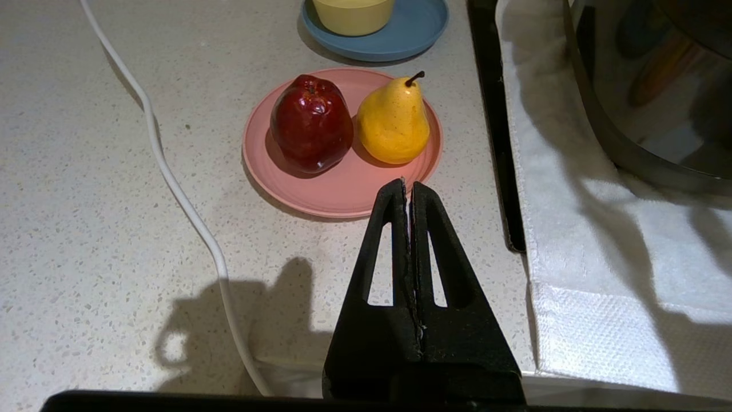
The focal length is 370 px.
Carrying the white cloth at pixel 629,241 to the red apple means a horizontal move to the left in the frame.
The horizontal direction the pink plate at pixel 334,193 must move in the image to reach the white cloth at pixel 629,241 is right.
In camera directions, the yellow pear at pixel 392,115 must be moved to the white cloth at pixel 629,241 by 204 mm right, 106 mm down and 3 mm forward.
